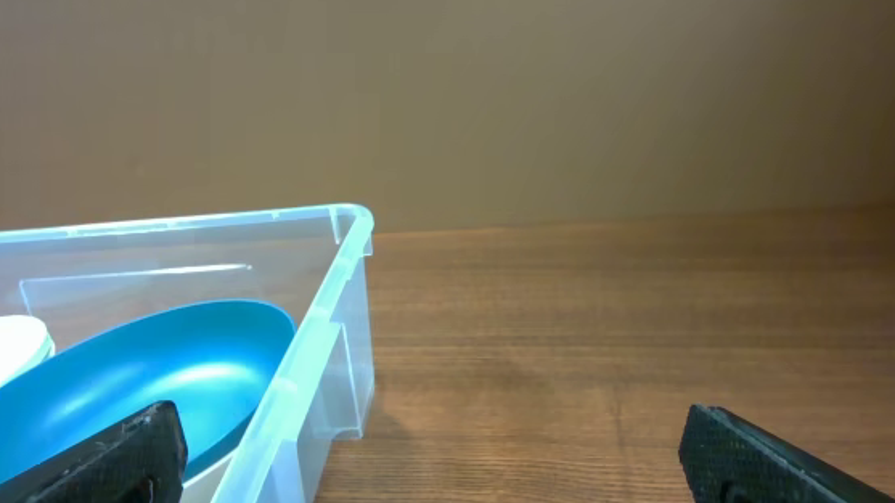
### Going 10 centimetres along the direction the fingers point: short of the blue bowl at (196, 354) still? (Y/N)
Y

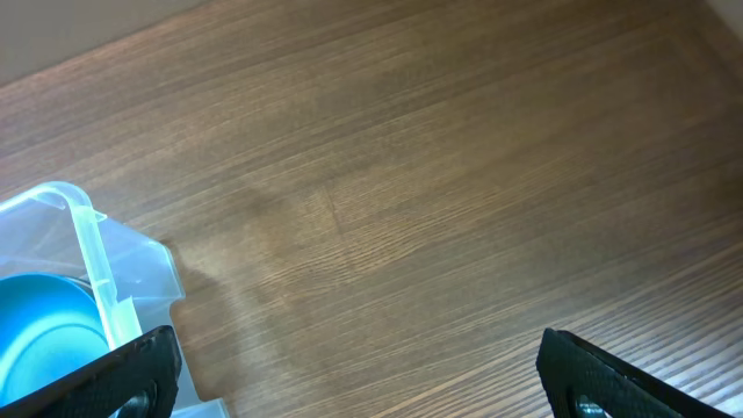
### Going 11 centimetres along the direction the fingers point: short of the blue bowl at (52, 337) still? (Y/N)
Y

